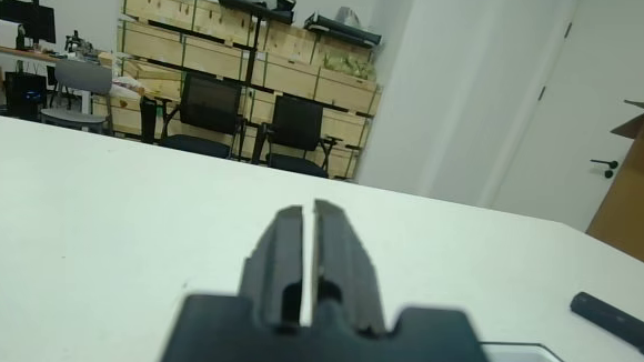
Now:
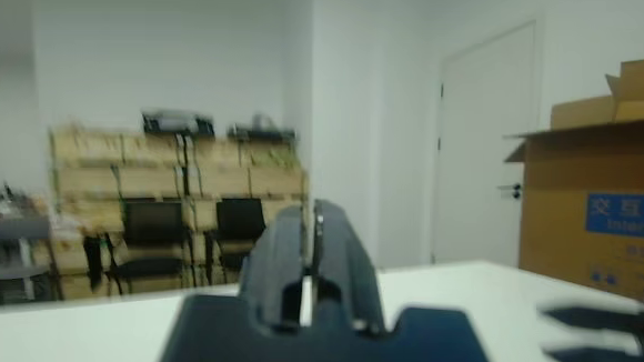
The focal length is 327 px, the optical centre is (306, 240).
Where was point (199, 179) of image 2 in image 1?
[264, 66]
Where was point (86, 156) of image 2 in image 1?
[156, 14]
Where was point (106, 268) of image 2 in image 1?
[157, 135]
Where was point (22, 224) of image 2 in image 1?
[85, 70]
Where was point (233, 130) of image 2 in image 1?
[313, 22]
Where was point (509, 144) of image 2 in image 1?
[627, 113]
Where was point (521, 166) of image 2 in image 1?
[629, 142]
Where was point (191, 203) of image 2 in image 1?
[251, 91]
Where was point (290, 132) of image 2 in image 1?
[375, 40]
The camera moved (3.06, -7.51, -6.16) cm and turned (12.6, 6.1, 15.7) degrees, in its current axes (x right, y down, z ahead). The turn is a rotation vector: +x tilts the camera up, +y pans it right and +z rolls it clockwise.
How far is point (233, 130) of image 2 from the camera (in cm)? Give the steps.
Match in image 1: (313, 22)
Lens distortion: small
With the camera's turn undone = (313, 22) rotated by (-12.6, -6.1, -15.7) degrees = (235, 121)
Shift in y = 121 − 130 = -9 px, too small to triangulate
Estimated depth ≈ 257.4 cm
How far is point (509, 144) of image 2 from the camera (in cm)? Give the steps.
Match in image 1: (627, 113)
Lens distortion: too large to triangulate
Estimated depth ≈ 216.9 cm
